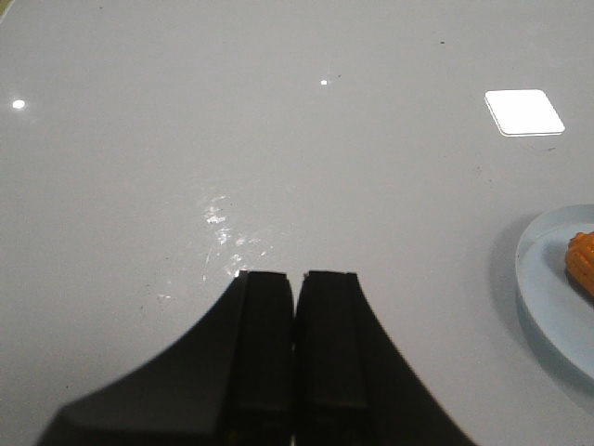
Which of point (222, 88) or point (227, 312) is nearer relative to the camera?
point (227, 312)

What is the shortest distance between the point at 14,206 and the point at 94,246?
0.10 meters

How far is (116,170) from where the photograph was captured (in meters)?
0.47

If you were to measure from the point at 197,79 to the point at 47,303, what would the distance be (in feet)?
1.02

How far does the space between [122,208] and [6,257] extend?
10.4cm

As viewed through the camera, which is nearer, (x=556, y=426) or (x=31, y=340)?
(x=556, y=426)

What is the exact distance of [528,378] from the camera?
348mm

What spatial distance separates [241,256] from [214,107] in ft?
0.69

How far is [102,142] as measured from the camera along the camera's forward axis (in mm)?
494

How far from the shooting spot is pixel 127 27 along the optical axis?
0.63 m

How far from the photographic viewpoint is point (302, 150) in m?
0.49

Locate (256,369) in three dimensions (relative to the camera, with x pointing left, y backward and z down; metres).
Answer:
(0.007, -0.080, 0.029)

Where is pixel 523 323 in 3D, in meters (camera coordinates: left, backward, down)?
(-0.185, -0.375, 0.099)

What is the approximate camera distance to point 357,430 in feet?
0.23

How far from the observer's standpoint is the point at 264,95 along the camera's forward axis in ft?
1.80

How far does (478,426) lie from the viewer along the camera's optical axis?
0.33 metres

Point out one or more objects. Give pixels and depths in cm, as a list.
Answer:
- plate (548,296): 38.9 cm

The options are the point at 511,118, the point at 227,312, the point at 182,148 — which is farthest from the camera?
the point at 511,118
